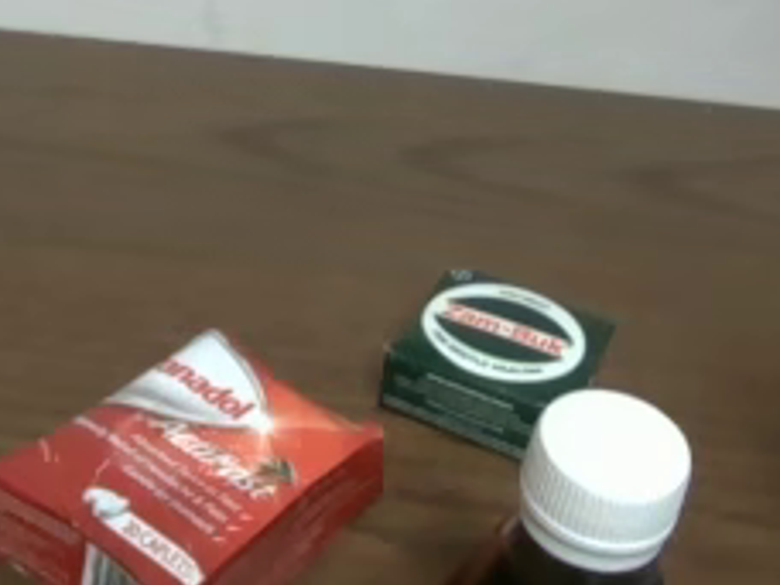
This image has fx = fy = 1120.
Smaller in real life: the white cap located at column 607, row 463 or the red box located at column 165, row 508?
the white cap

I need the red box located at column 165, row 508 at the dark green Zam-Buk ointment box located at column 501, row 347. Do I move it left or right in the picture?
right

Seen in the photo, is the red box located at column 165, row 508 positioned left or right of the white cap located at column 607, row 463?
left

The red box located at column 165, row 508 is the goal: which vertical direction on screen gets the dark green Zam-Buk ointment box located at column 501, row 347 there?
down

